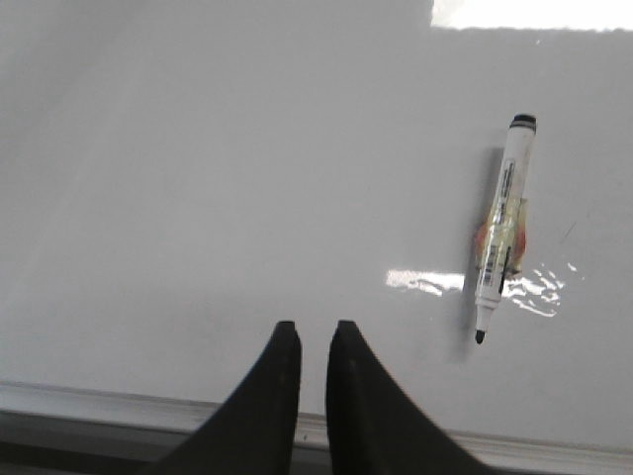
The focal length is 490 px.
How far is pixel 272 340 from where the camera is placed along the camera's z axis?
99mm

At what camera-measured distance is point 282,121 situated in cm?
33.4

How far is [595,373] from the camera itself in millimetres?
297

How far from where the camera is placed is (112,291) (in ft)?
1.066

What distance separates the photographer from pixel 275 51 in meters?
0.342

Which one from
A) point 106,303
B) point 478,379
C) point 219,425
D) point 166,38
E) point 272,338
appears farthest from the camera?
point 166,38

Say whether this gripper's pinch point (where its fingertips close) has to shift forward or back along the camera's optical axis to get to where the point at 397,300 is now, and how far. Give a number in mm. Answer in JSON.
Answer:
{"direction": "forward", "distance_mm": 195}

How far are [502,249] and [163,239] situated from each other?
216 mm

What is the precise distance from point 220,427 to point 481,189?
0.914 feet

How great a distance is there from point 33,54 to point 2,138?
6.4 cm

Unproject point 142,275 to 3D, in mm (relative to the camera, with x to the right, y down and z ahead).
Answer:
(-116, 38, 325)

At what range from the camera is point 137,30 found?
35.2cm

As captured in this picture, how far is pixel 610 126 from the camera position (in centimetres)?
31.8

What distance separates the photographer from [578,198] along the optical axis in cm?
31.3

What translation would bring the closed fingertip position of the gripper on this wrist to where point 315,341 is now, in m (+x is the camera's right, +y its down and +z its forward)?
(-0.001, 0.046, 0.195)

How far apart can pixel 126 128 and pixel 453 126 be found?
224 mm

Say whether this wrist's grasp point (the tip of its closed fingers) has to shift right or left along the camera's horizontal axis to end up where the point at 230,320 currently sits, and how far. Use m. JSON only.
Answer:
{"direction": "left", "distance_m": 0.056}

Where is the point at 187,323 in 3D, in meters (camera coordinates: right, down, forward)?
(-0.084, 0.068, 0.318)

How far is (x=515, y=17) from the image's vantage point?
1.092 ft

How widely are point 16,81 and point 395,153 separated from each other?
27.6cm

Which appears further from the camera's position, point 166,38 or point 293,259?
point 166,38

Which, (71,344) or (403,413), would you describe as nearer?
(403,413)

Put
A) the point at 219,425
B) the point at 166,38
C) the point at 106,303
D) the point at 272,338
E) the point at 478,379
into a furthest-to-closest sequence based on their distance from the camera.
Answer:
the point at 166,38 > the point at 106,303 > the point at 478,379 > the point at 272,338 > the point at 219,425

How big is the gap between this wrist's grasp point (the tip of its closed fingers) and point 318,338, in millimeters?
199

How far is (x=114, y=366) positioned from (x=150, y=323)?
0.035m

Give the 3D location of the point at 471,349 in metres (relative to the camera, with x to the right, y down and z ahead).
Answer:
(0.095, 0.082, 0.304)

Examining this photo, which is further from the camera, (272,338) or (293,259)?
(293,259)
